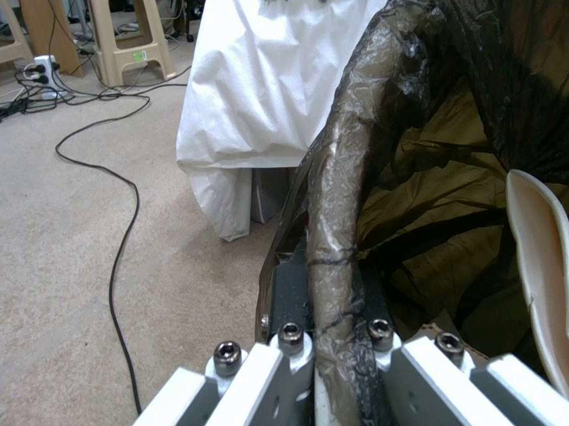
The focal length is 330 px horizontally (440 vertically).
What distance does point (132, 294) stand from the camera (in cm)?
65.1

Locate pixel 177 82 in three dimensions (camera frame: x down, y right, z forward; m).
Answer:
(-0.476, -0.519, 1.631)

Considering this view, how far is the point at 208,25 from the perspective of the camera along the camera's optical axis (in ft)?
1.73

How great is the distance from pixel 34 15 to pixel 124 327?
1790mm

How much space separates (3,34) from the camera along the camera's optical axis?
6.170 feet

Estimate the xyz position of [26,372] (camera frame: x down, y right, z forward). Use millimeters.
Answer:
(195, -418, 537)

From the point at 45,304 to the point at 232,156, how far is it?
43.1cm

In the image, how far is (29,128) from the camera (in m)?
1.27

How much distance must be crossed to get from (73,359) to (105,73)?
1397 millimetres

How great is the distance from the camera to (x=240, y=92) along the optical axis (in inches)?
20.55

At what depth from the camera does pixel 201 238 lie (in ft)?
2.52

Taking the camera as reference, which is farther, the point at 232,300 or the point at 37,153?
the point at 37,153

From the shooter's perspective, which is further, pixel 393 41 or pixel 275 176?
pixel 275 176

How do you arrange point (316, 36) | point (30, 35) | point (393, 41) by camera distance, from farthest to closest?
point (30, 35) > point (316, 36) > point (393, 41)

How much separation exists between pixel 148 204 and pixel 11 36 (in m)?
1.64

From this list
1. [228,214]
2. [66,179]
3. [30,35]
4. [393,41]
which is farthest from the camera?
[30,35]

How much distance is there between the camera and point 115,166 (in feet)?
3.46

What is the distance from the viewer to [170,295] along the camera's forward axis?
64.4cm

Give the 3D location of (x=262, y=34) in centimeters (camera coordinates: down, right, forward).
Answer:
(-19.9, -3.2, 49.9)

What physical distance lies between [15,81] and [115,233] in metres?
1.42

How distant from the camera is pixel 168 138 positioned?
1.19m

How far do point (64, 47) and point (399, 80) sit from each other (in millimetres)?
2178

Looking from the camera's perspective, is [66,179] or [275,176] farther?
[66,179]
